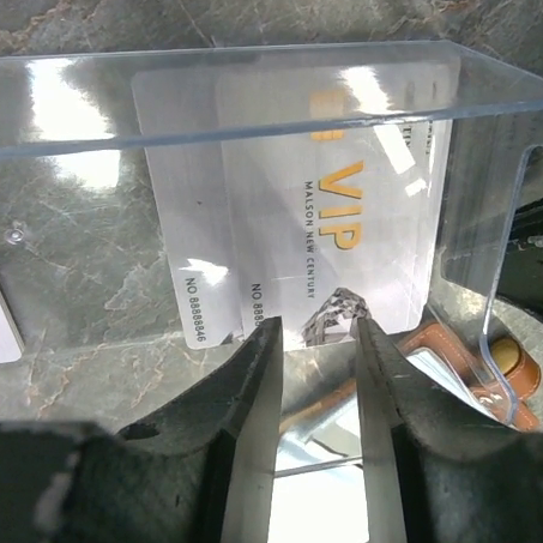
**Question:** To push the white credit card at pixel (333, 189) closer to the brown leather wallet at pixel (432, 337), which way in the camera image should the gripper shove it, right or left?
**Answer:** right

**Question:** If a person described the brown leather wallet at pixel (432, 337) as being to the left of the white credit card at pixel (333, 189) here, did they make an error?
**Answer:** yes

